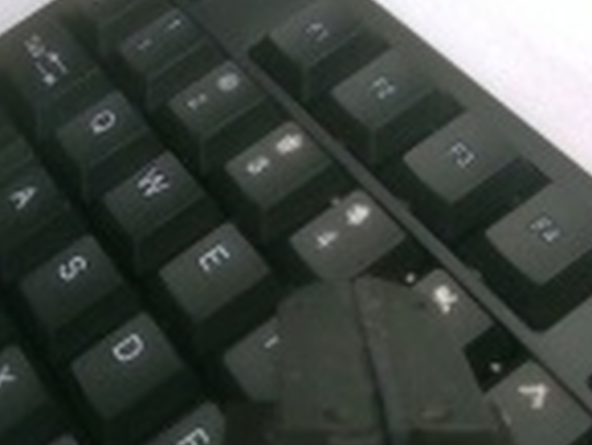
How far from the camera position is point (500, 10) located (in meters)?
0.187

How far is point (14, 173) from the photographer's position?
15.7cm

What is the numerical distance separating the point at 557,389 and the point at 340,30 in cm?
7.5

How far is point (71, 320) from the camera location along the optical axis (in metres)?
0.137

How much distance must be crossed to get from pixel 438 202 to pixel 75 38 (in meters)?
0.080

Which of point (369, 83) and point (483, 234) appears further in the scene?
point (369, 83)

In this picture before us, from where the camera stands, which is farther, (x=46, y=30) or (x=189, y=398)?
(x=46, y=30)

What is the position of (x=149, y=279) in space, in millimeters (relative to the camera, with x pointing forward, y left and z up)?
(139, 23, -9)

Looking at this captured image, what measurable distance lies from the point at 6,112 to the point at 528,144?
96mm

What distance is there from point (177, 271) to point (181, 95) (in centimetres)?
3.6

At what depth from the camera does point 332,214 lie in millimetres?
138

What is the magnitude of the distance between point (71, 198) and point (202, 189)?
25mm

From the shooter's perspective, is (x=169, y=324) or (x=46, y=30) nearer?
(x=169, y=324)

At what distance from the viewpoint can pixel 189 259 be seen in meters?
0.138

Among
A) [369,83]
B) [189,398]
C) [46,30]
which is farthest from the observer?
[46,30]

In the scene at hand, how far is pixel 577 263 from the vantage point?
0.126 metres

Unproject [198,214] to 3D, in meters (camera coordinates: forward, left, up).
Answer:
(0.144, 0.016, 0.001)

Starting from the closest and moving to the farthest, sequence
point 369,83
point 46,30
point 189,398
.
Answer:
point 189,398 < point 369,83 < point 46,30

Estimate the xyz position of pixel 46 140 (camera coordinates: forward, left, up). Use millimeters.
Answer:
(161, 45, 15)

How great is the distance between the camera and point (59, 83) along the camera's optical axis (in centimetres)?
16.5

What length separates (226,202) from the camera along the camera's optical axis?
0.147 metres

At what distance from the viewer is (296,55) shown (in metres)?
0.157
